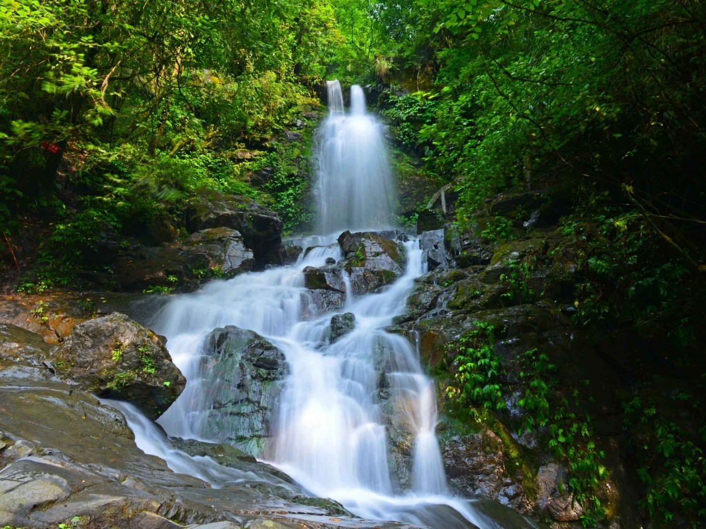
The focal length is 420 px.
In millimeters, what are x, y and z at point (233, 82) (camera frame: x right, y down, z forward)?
(-3787, -5756, 13368)

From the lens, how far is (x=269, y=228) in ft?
43.2

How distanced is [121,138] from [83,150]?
1.09 meters

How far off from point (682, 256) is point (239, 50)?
814 centimetres

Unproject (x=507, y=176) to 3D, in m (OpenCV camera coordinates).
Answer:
(2.36, -1.34, 6.47)

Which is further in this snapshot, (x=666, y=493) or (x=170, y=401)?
(x=170, y=401)

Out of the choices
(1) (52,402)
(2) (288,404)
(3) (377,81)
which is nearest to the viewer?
(1) (52,402)

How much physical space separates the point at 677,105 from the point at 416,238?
10.0m

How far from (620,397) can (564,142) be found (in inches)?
137

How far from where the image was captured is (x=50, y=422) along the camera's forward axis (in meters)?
3.85

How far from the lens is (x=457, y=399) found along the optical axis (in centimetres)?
595

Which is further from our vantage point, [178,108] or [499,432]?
[178,108]

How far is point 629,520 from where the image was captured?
4800 mm

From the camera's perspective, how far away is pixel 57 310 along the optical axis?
293 inches

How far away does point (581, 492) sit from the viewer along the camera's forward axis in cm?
496

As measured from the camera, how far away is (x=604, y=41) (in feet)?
15.2

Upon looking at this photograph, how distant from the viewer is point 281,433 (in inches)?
247

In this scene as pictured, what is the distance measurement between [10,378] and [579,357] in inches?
282

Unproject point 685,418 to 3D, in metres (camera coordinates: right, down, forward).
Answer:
(4.05, 1.87, 5.14)

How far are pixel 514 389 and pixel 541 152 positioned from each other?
3217 mm

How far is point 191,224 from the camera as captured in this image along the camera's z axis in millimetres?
12690

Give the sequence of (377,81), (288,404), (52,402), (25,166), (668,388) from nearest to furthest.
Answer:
(52,402), (668,388), (288,404), (25,166), (377,81)

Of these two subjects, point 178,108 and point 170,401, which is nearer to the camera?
point 170,401
